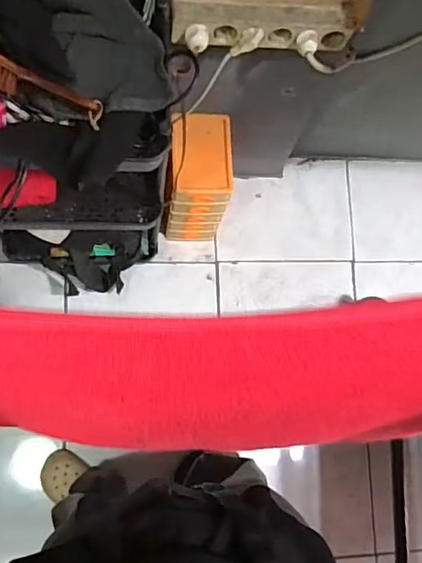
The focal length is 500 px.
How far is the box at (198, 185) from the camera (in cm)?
121.4
